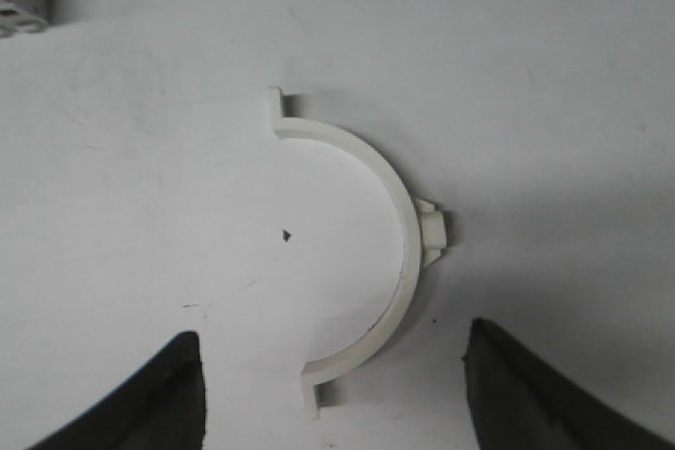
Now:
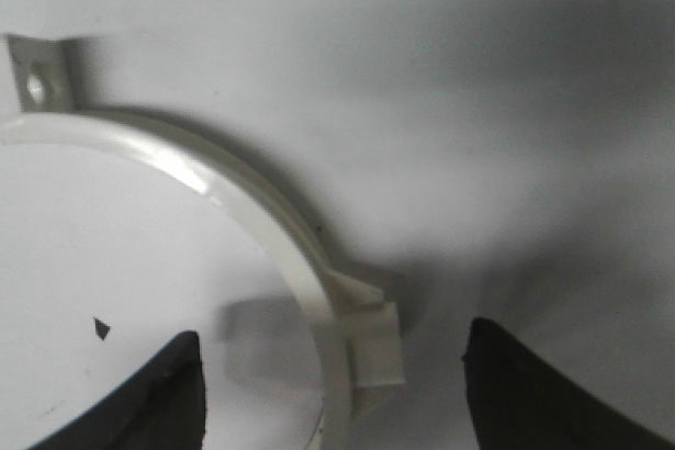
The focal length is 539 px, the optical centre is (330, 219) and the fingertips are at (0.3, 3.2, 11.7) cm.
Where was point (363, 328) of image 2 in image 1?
[426, 221]
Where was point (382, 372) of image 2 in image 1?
[436, 241]
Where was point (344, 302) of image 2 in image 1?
[417, 210]
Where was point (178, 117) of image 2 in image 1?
[341, 125]
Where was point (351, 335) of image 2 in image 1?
[421, 223]
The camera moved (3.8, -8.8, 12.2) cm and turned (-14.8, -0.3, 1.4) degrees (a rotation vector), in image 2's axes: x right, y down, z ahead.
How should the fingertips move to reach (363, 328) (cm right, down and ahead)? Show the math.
In image 1: (426, 221)
Lens distortion: small
Without the rotation = (426, 221) rotated by (14.8, 0.3, -1.4) degrees = (431, 76)
Shift in y = 76 - 328 = -252 px
Pixels from centre = 76 - 219 = -143 px
Depth = (focal length * move down - pixels from centre * move ahead) / shift = (539 * (-8.8) - (-143) * 12.2) / (-252) = (-4743.2 - (-1744.6)) / (-252) = -2998.6 / (-252) = 11.9 cm
Right of the camera = (x - centre x) * depth / focal length = (363 - 330) * 11.9 / 539 = 0.7 cm
Down from the camera = (y - centre y) * depth / focal length = (328 - 219) * 11.9 / 539 = 2.4 cm
From the fingertips = (right, down, depth) - fingertips = (0.7, 2.4, 11.9) - (0.3, 3.2, 11.7) = (0.4, -0.8, 0.2) cm
Would the fingertips close on that exact spot? maybe
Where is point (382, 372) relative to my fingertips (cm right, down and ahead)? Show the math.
In image 1: (436, 241)
Lens distortion: small
Without the rotation = (436, 241) rotated by (14.8, 0.3, -1.4) degrees = (440, 97)
Shift in y = 97 - 372 = -275 px
Pixels from centre = 97 - 219 = -122 px
Depth = (focal length * move down - pixels from centre * move ahead) / shift = (539 * (-8.8) - (-122) * 12.2) / (-275) = (-4743.2 - (-1488.4)) / (-275) = -3254.8 / (-275) = 11.8 cm
Right of the camera = (x - centre x) * depth / focal length = (382 - 330) * 11.8 / 539 = 1.1 cm
Down from the camera = (y - centre y) * depth / focal length = (372 - 219) * 11.8 / 539 = 3.3 cm
From the fingertips = (right, down, depth) - fingertips = (1.1, 3.3, 11.8) - (0.3, 3.2, 11.7) = (0.8, 0.1, 0.1) cm
Would the fingertips close on that exact spot? yes
